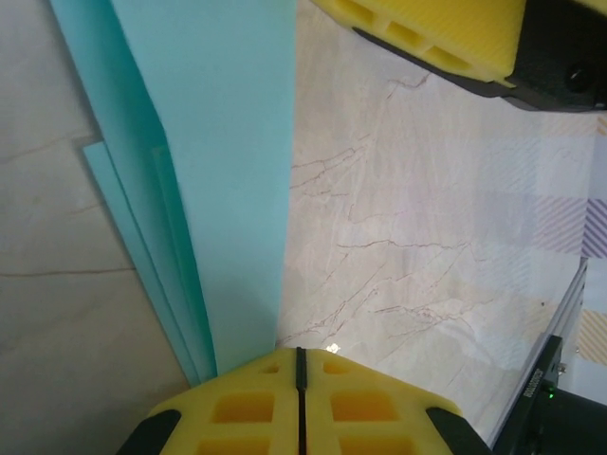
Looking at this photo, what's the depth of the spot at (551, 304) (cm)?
37.1 cm.
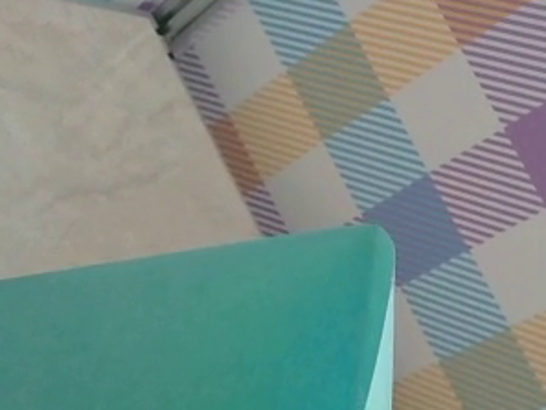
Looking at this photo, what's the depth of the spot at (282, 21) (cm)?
80.5 cm.
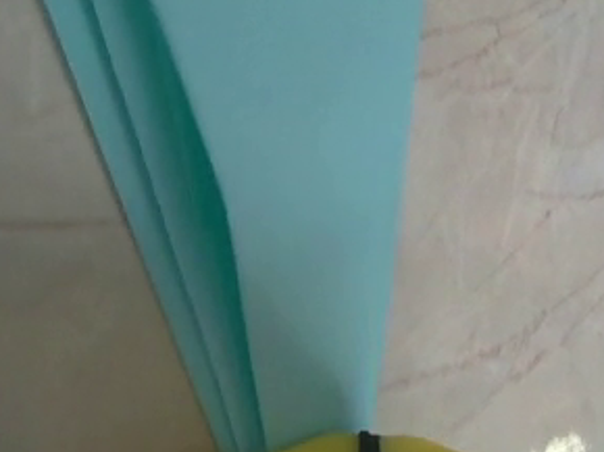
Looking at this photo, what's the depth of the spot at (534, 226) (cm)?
11.2 cm.
